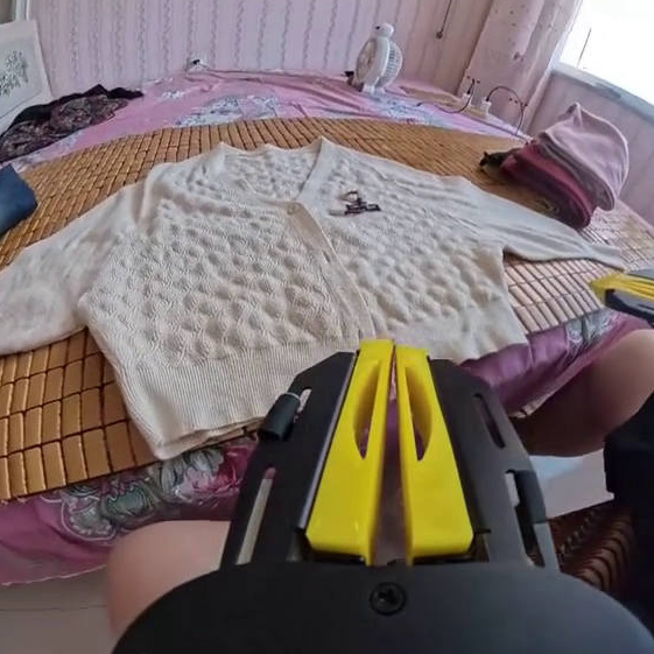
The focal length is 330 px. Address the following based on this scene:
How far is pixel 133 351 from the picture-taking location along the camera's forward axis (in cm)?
32.5

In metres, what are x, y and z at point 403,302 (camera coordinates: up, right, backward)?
(0.032, 0.097, -0.409)

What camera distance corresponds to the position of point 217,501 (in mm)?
319

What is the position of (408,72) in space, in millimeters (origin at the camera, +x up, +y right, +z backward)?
(1923, 507, -2001)

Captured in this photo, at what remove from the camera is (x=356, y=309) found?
1.286ft

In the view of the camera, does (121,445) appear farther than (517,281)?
No

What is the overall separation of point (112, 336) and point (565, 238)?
84.6 cm

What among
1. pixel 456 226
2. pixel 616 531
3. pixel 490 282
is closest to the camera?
pixel 616 531

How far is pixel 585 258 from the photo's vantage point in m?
0.574

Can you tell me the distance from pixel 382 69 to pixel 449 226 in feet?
4.030

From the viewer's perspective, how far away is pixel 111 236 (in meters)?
0.465

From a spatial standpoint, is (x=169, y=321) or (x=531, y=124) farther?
(x=531, y=124)

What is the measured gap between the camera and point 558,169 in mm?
662

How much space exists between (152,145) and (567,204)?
110.9cm

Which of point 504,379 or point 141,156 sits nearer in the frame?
point 504,379

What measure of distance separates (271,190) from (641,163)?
2041mm

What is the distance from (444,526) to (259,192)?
61.9cm

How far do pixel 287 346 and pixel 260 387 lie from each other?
55 millimetres

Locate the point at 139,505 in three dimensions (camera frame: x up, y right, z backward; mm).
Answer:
(-177, -204, -288)

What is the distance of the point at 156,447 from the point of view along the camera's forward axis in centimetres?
27.4

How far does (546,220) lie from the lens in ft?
2.121

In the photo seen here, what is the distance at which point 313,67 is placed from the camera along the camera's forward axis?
187.3 cm

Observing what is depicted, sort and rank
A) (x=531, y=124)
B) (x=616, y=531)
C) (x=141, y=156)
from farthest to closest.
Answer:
(x=531, y=124)
(x=141, y=156)
(x=616, y=531)
